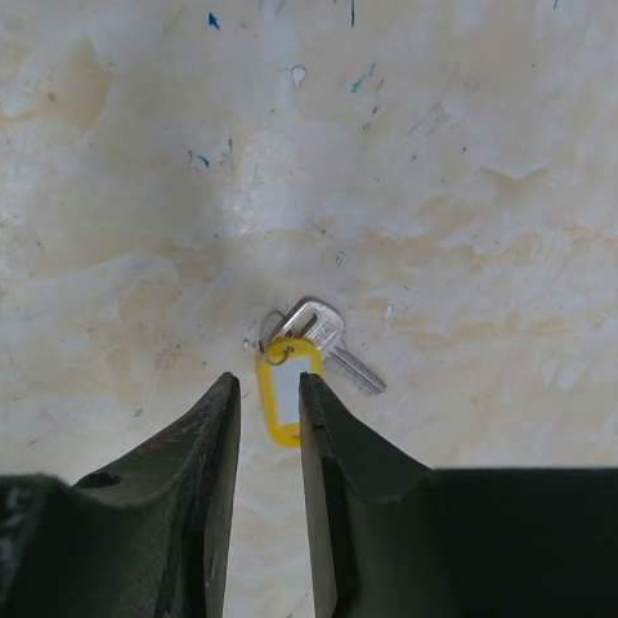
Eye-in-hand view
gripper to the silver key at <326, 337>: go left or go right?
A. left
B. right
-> B.
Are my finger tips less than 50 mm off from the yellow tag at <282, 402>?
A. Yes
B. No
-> A.
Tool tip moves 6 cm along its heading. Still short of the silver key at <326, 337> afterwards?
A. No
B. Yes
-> A.
